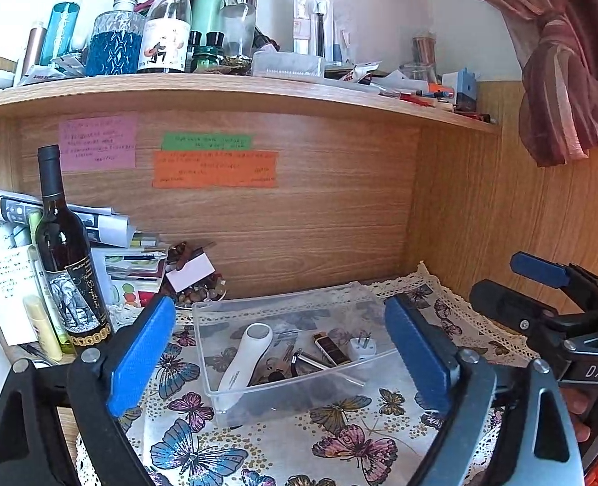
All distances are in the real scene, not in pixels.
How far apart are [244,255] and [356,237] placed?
0.23 metres

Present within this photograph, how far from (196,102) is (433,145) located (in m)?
0.45

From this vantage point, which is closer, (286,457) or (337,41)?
(286,457)

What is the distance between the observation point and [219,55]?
0.26 meters

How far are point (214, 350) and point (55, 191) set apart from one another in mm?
289

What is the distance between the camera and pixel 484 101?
1.195ft

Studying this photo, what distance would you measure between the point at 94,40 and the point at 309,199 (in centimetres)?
42.6

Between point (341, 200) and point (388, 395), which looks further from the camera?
point (341, 200)

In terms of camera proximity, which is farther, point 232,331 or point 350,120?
point 350,120

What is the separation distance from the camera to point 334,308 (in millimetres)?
494

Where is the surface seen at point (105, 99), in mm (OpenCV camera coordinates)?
(-200, -145, 213)

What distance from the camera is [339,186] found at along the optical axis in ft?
1.72

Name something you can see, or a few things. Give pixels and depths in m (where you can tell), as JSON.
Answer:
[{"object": "clear plastic box", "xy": [207, 313]}, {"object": "dark lighter-like stick", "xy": [329, 347], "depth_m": 0.387}, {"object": "crowded shelf", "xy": [207, 89], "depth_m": 0.203}, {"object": "dark wine bottle", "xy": [66, 254], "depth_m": 0.227}, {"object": "white plug adapter", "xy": [360, 347], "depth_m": 0.360}, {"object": "butterfly-print cloth", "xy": [261, 455], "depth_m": 0.225}]

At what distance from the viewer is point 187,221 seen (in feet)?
1.48

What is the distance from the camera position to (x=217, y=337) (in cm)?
39.2

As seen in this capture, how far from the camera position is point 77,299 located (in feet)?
0.80

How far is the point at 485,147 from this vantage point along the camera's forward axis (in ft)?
1.26

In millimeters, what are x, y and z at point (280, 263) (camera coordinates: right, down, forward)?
(-35, 40, 539)
